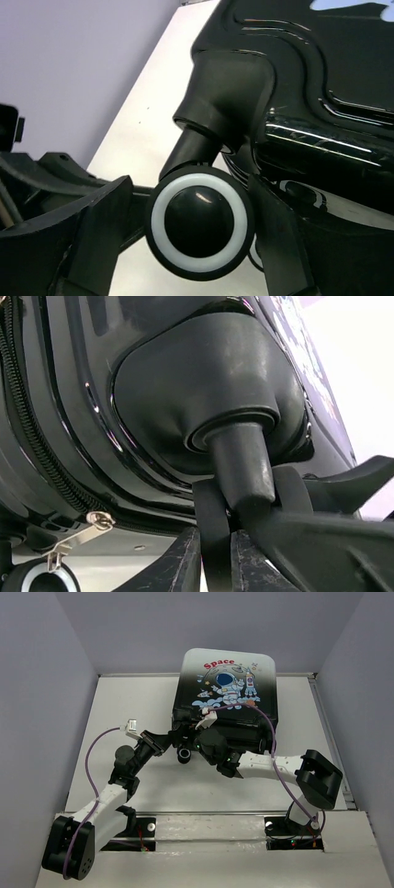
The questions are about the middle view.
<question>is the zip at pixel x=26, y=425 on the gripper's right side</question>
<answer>no</answer>
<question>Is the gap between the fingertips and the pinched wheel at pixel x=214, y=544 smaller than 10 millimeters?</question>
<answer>no</answer>
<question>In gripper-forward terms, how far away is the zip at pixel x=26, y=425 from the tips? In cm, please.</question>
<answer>around 2.6 centimeters</answer>
